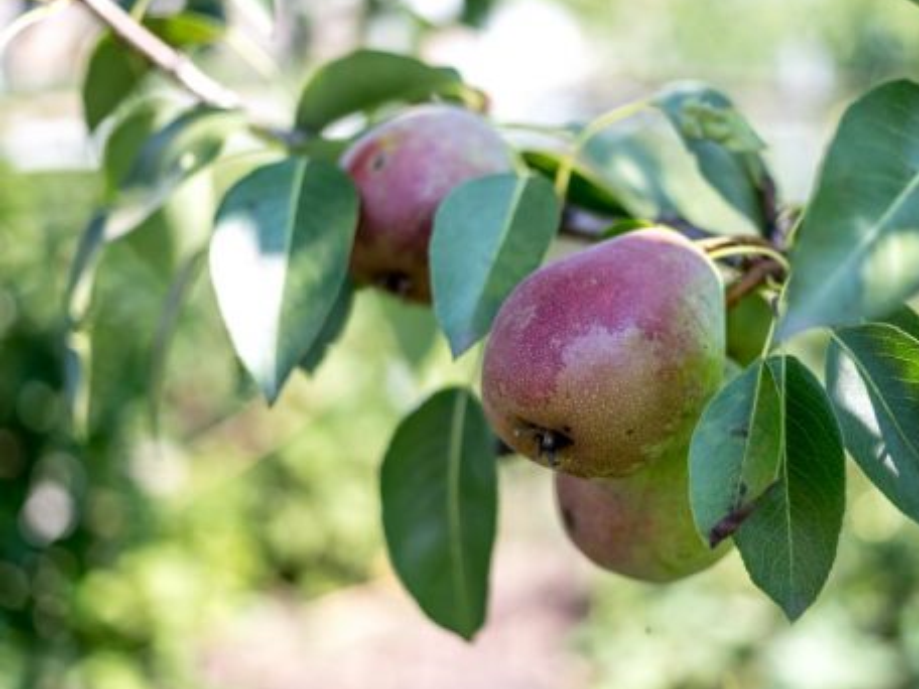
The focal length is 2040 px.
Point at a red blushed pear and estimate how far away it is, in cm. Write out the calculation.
Pixel: (607, 355)
Endpoints: (512, 446), (708, 258)
Apparent size = √((708 − 512)² + (446 − 258)²) = 272 px
Real size ≈ 7.3 cm
Distance = focal length × real size / apparent size = 2040 × 7.3 / 272 = 54.8 cm
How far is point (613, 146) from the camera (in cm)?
76.8
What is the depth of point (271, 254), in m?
0.602
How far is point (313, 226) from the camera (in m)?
0.613
